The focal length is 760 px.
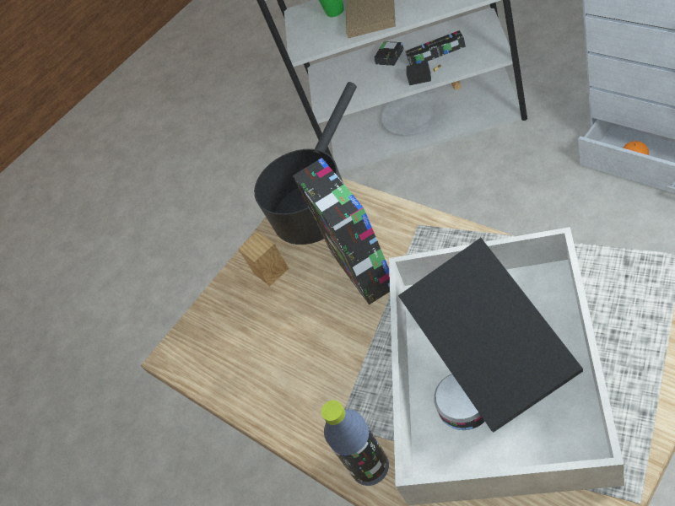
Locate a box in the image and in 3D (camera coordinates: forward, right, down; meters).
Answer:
(345, 229), at (1.190, 0.013, -0.037)

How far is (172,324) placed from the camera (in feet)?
8.044

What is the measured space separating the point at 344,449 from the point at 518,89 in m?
1.710

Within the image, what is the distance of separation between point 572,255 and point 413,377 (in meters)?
0.317

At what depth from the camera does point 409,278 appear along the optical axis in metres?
1.318

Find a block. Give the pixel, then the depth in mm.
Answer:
[263,258], 1390 mm

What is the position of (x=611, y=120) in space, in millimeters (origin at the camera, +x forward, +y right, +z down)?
(2227, 807, -392)

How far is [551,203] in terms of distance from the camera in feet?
7.509

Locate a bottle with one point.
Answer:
(354, 444)

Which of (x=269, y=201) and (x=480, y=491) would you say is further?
(x=269, y=201)

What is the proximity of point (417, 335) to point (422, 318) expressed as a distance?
0.415ft

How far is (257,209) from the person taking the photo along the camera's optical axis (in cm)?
266.1

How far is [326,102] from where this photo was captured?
2.507 meters

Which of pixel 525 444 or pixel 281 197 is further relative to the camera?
pixel 281 197

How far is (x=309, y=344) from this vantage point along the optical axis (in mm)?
1325

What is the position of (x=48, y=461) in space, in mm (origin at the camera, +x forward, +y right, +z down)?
(2264, -866, 626)

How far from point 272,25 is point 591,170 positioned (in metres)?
1.057

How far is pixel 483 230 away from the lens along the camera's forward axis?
1364 millimetres

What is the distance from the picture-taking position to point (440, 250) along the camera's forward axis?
126.7 centimetres

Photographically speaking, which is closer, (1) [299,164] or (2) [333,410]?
(2) [333,410]
